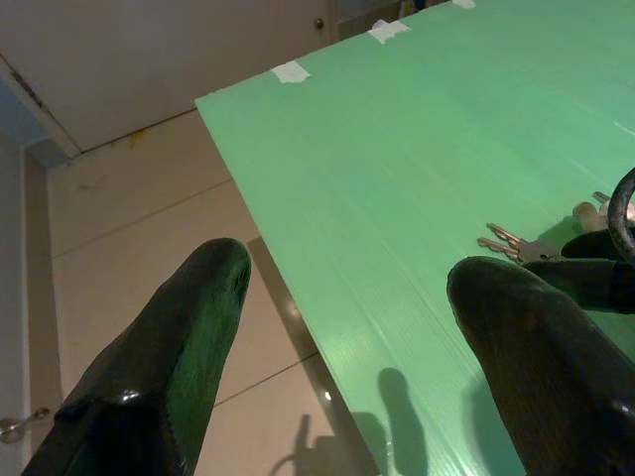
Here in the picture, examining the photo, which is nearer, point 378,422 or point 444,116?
point 378,422

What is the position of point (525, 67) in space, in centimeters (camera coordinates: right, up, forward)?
(21.4, 17.8, 40.6)

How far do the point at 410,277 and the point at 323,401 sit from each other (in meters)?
0.541

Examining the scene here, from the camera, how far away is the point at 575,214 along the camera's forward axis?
0.285 meters

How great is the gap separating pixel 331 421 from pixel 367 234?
21.01 inches

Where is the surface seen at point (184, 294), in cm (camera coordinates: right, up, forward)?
(-2.4, -1.0, 7.1)

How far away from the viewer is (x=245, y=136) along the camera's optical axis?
400mm

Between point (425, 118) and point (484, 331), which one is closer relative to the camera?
point (484, 331)

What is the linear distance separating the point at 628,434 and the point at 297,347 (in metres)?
0.774

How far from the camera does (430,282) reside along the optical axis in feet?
0.898

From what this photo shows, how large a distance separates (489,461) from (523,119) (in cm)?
28.8

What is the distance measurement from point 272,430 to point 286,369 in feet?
0.366

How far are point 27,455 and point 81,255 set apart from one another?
1.459 feet

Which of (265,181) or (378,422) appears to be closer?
(378,422)

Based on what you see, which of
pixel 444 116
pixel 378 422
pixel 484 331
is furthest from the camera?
pixel 444 116

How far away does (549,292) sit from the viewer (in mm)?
73

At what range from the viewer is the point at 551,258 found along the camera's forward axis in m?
0.269

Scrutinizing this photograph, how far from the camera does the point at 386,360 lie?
247 mm

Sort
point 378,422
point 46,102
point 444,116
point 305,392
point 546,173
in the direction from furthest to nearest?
point 46,102
point 305,392
point 444,116
point 546,173
point 378,422

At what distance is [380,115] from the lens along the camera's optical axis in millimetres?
389

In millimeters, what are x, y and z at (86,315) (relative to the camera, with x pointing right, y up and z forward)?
(-512, -167, 876)

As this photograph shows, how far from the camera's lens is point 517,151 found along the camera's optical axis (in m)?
0.336

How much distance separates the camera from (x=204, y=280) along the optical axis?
0.252 feet
